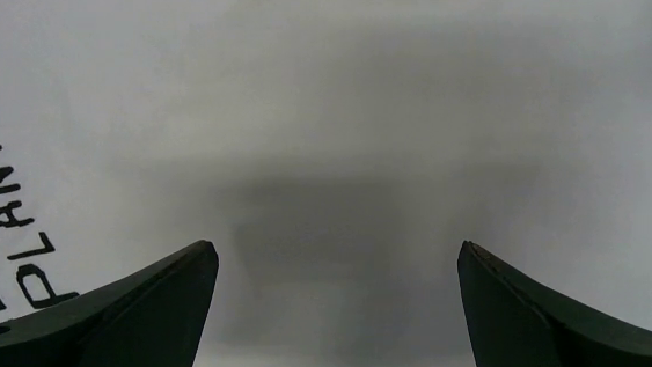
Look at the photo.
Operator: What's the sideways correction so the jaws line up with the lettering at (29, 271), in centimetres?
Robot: Best guess: 12.1 cm left.
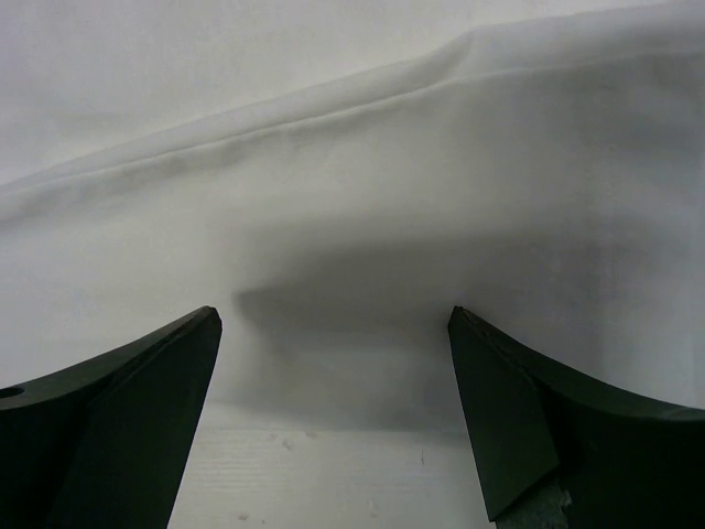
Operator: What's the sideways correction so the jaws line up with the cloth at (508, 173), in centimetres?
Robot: Best guess: 5.2 cm right.
